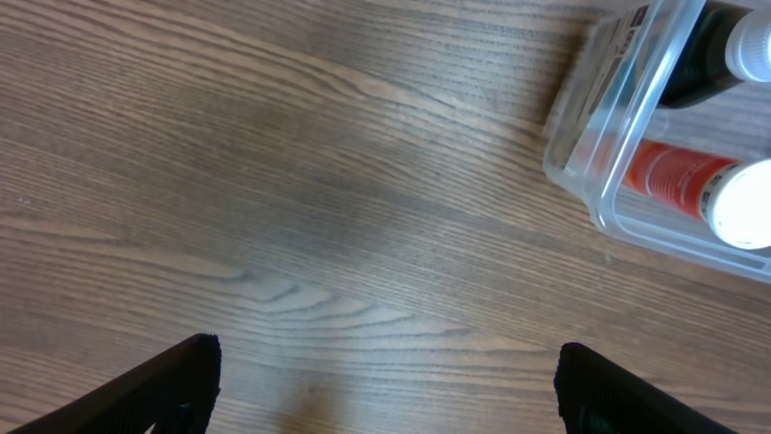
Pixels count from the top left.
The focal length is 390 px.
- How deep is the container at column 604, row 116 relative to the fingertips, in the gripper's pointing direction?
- About 0.130 meters.
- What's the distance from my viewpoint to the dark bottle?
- Close to 0.165 meters.
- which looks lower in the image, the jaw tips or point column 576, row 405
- In the image, point column 576, row 405 appears lower than the jaw tips.
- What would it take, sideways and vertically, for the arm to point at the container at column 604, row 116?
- Correction is 0.111 meters to the right and 0.032 meters up.
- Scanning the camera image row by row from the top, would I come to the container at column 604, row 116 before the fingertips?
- Yes.
